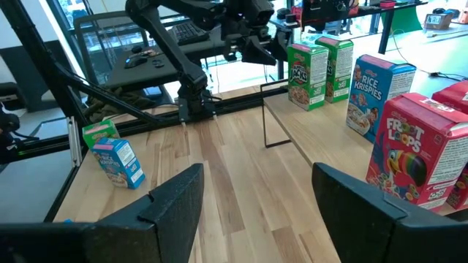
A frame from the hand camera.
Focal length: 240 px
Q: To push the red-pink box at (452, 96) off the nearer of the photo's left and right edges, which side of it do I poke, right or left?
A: left
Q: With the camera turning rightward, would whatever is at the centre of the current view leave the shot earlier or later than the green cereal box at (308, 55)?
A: earlier
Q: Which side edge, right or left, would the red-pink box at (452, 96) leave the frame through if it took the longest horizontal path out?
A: left
